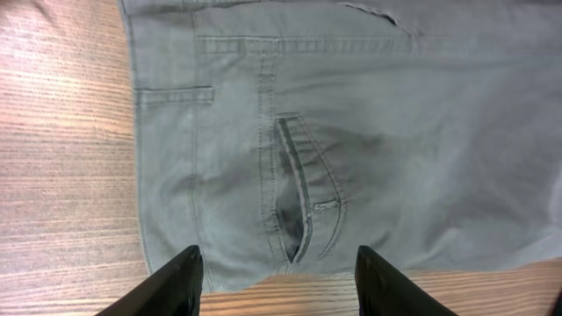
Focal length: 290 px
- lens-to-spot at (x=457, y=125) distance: 11 in
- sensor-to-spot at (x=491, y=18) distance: 11 in
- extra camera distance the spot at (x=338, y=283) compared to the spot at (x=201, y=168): 3 in
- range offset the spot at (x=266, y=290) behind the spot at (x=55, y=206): 3 in
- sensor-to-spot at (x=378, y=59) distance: 9 in
